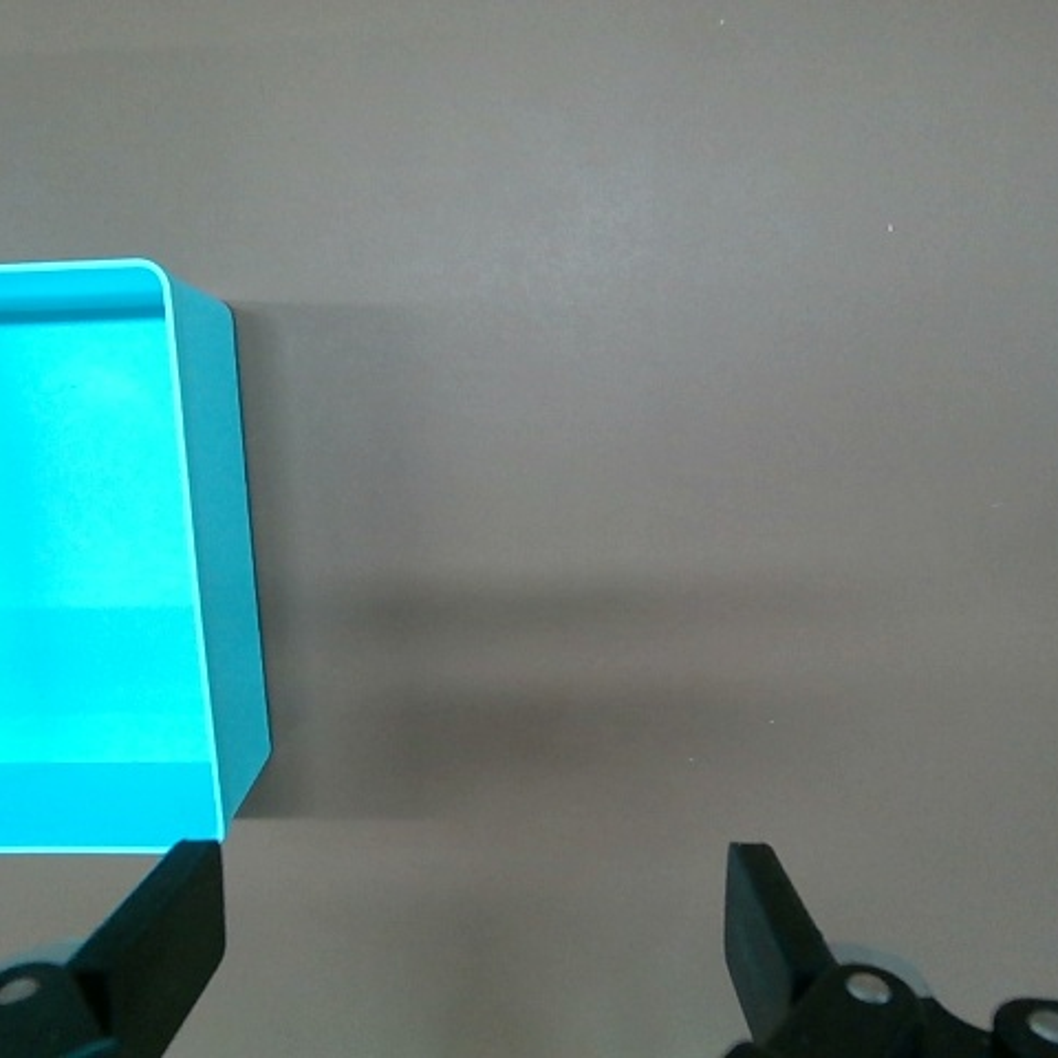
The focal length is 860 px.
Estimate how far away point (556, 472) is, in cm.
53.1
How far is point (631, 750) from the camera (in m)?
0.560
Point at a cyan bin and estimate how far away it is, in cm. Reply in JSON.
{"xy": [45, 649], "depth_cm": 56.8}
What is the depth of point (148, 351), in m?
0.531
